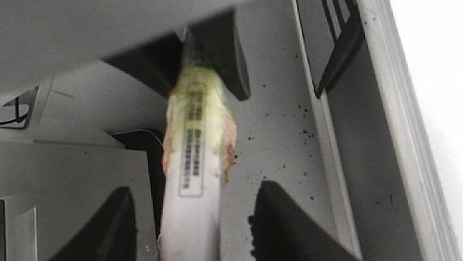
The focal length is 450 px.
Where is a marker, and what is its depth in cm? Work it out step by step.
Pixel: (192, 160)
Opposite edges: (165, 180), (222, 185)
Apparent size = √((222 - 165)² + (185 - 180)²) = 57 px
True size ≈ 1.5 cm
Depth = focal length · true size / apparent size = 450 · 1.5 / 57 = 11.8 cm
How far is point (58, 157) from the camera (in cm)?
65.6
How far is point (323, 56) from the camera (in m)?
0.584
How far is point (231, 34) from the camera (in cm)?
13.3
